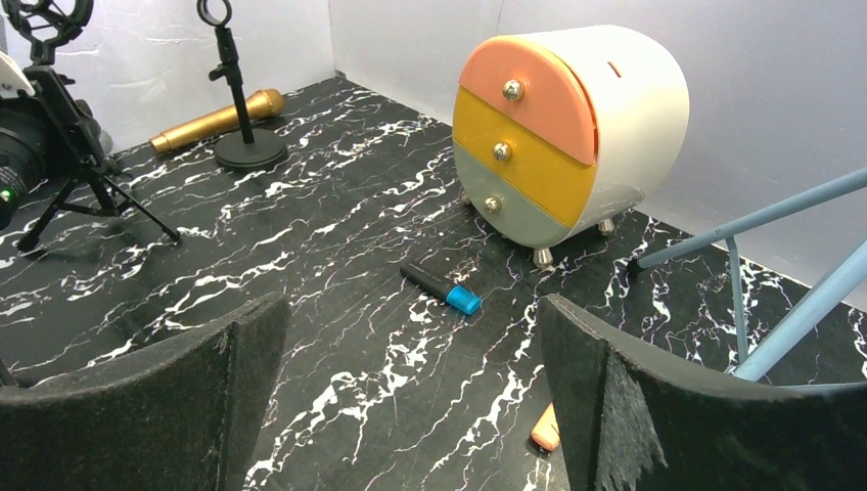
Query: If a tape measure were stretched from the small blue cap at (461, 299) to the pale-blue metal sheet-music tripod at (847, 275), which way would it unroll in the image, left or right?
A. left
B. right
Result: B.
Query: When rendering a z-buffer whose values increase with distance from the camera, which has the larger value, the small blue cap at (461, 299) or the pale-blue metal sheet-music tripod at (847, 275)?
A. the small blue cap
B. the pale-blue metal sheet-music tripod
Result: A.
